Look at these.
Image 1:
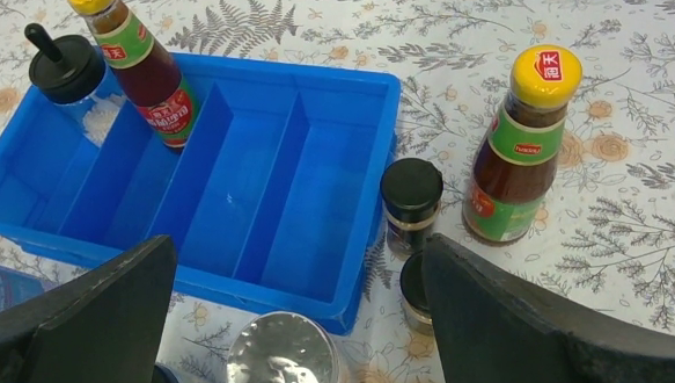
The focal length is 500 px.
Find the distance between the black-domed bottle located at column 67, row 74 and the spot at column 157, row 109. Around 3.3 inches
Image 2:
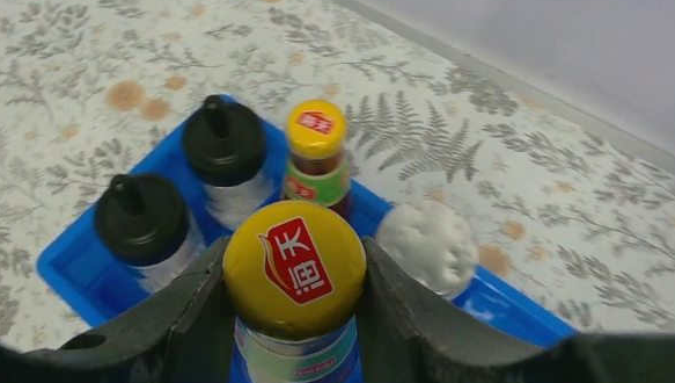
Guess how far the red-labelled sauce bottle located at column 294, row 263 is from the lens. Around 4.4 inches
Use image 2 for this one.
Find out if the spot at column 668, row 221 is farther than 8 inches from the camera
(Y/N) Y
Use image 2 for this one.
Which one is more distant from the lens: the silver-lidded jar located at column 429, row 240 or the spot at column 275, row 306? The silver-lidded jar located at column 429, row 240
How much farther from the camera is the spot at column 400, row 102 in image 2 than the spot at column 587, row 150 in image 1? 3.0 inches
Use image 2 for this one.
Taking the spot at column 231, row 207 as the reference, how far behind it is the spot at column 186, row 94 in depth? Around 4.8 inches
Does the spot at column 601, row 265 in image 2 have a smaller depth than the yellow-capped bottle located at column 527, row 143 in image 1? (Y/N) N
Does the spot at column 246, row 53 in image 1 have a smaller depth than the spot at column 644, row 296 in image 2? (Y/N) N
